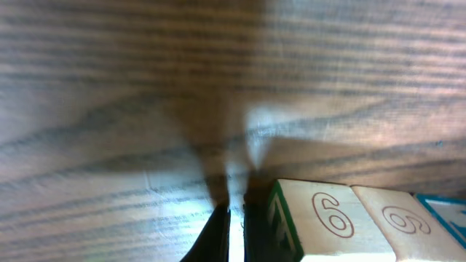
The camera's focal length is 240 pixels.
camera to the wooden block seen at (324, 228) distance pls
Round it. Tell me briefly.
7 cm, roughly.

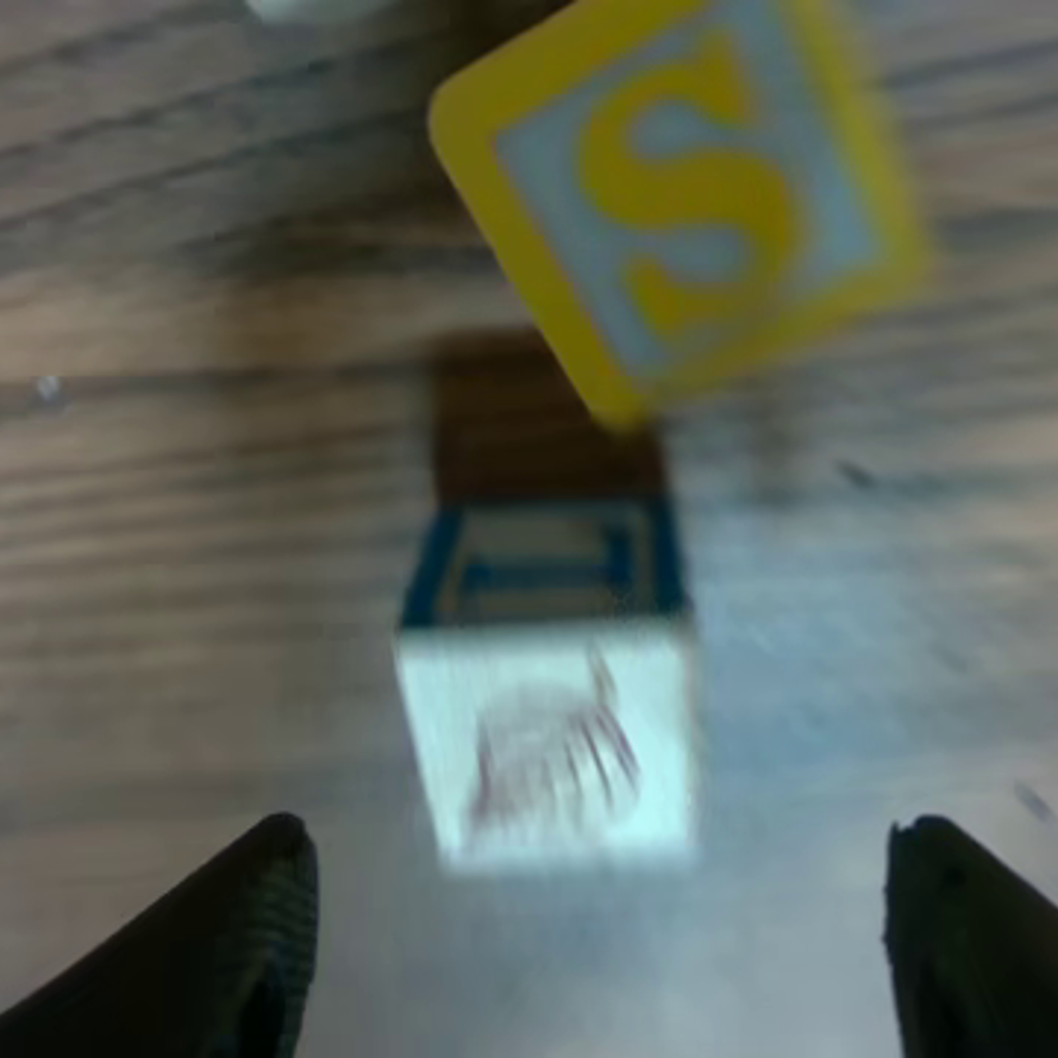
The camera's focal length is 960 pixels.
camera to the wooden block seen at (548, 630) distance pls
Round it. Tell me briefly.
9 cm, roughly.

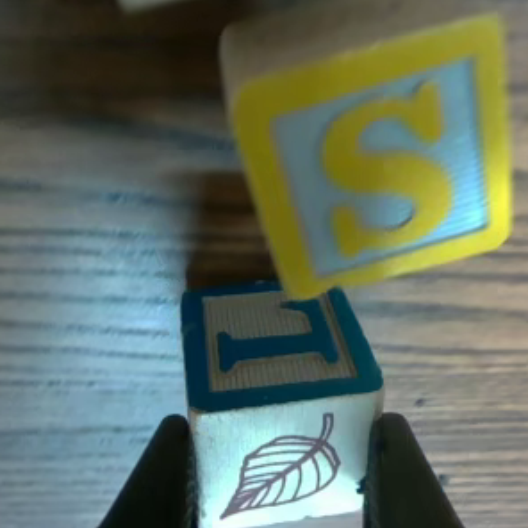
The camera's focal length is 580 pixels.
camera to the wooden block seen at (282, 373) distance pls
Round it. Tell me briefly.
8 cm, roughly.

